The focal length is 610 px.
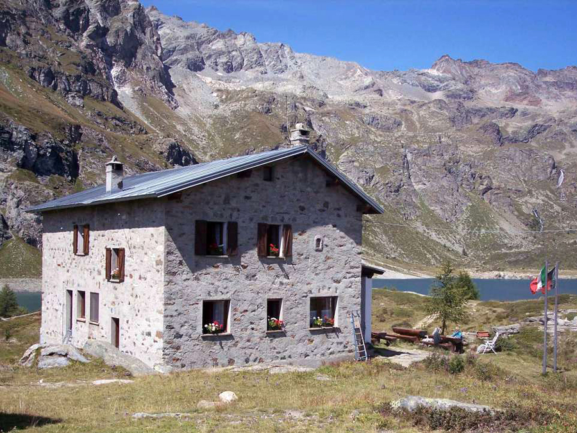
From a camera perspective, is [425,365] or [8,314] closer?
[425,365]

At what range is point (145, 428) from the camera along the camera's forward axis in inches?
464

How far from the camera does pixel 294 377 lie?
19.5 m

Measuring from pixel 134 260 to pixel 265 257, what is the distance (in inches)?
191

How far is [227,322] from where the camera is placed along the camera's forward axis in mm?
21969

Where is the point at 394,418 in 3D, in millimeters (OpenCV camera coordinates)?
(2195, 4177, 12516)

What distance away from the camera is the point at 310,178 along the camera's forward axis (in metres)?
24.7

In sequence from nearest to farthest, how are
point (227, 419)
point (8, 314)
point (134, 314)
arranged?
point (227, 419) → point (134, 314) → point (8, 314)

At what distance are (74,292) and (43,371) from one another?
6.35 meters

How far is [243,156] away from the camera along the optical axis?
87.6 feet

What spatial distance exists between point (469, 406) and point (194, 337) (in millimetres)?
10942

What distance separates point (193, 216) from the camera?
70.0 feet

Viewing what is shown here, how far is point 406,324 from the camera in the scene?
155 feet

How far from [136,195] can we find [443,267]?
30014 millimetres

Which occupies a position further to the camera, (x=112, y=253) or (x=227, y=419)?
(x=112, y=253)

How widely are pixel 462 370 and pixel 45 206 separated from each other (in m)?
20.1

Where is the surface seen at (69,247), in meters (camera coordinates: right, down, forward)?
(-9.88, 1.39, 27.30)

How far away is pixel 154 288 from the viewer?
20.8 metres

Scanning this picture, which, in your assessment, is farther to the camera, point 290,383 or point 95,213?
point 95,213

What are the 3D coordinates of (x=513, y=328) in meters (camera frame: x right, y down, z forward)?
(13.53, 6.76, 36.44)

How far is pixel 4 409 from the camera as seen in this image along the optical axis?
1366 centimetres

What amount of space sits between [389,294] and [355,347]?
39007 mm

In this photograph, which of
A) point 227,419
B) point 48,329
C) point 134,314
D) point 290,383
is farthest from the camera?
point 48,329
